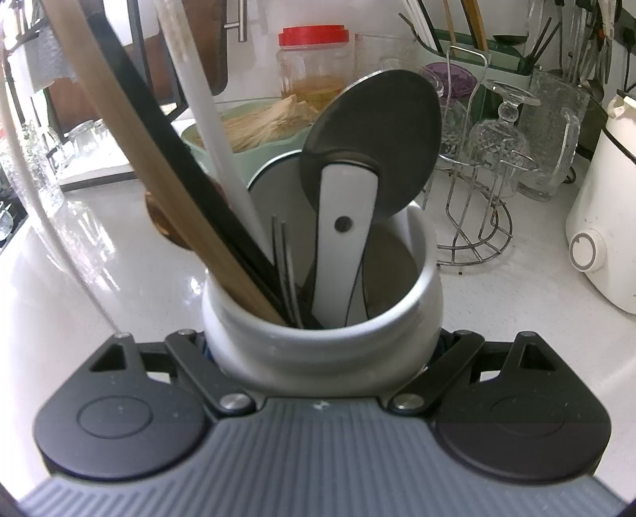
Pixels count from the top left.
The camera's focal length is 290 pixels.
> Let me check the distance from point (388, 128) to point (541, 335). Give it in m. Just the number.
0.219
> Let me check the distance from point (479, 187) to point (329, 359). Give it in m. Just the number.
0.305
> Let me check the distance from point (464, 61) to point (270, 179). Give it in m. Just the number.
0.331
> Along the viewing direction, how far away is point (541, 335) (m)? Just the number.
0.179
